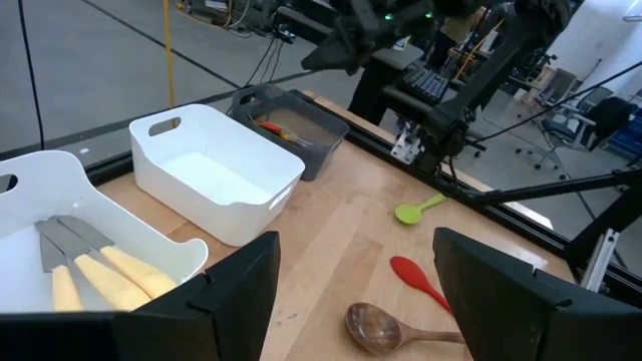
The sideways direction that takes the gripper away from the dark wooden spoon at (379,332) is left.
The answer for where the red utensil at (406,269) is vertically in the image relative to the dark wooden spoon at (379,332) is up.
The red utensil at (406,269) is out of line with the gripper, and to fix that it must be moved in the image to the left.
